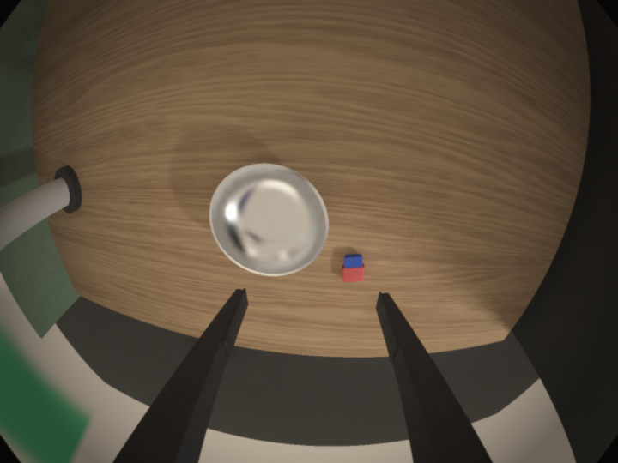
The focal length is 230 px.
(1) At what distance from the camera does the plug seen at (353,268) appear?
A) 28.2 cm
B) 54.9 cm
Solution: A) 28.2 cm
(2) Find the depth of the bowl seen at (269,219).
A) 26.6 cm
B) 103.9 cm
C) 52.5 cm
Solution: A) 26.6 cm
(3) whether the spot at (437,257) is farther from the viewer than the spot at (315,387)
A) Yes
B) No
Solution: B) No
